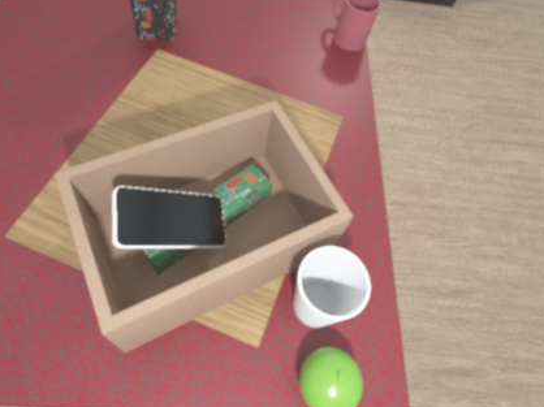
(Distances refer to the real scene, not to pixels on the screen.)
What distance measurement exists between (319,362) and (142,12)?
25.06 inches

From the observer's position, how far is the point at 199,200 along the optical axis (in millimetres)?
548

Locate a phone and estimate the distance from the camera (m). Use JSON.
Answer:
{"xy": [165, 219], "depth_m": 0.507}

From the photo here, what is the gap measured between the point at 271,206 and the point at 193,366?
24.0 centimetres

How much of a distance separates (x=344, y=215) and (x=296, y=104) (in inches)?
11.90

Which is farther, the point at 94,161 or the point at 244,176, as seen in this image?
the point at 244,176

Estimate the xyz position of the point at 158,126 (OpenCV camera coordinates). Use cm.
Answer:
(-19.1, -12.8, 67.1)

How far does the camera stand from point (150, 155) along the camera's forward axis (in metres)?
0.517

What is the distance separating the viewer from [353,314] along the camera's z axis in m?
0.460

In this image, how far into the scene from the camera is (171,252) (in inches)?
21.18

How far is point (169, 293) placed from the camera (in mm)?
434

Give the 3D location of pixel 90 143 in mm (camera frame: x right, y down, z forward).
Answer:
(-289, -95, 641)

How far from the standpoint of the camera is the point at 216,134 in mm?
549

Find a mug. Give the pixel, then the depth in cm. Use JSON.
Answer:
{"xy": [354, 20], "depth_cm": 74.9}

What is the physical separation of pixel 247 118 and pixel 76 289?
31.7 cm

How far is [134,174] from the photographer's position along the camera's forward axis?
1.763ft

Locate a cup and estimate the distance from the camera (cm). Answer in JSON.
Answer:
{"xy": [331, 286], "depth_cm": 56.4}

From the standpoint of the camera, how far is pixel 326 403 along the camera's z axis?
46.5cm
